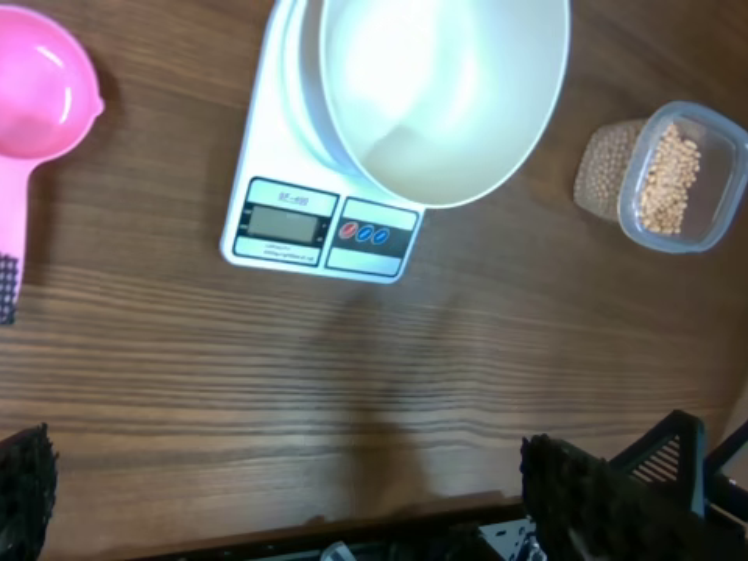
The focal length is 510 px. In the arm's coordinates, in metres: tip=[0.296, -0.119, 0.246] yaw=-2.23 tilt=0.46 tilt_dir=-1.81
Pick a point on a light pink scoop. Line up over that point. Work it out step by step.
Light pink scoop: pixel (8, 102)
Where the gripper would land: (133, 231)
Offset right in the image ≈ -0.061 m
Offset up in the image ≈ 0.075 m
Image right, in the arm's axes = (cos(yaw), sin(yaw)) = (cos(-2.23), sin(-2.23)) = (-0.612, -0.790)
Image up, in the arm's axes = (-sin(yaw), cos(yaw)) = (0.790, -0.612)
Move = offset right * image right + offset up * image up = -0.061 * (-0.612, -0.790) + 0.075 * (0.790, -0.612) = (0.097, 0.002) m
Goal = tip + move = (0.296, -0.119) + (0.097, 0.002) = (0.393, -0.117) m
Distance to move = sqrt(0.097^2 + 0.002^2) = 0.097 m
Lined up before moving (within 0.02 m)? 0.097 >= 0.02, so no
